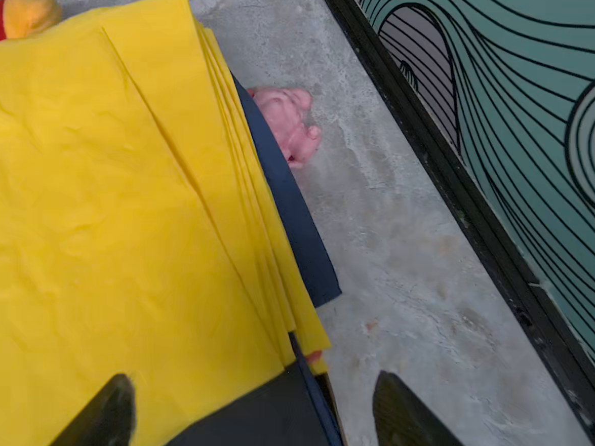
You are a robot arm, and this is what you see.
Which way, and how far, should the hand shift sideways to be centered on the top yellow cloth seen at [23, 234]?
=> Left 0.120 m.
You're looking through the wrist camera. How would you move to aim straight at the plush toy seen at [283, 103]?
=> Right 0.025 m and up 0.036 m.
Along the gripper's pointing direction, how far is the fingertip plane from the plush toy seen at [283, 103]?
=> Approximately 0.177 m.
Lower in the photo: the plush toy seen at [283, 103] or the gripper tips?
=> The gripper tips.
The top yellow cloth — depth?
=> Approximately 0.182 m.
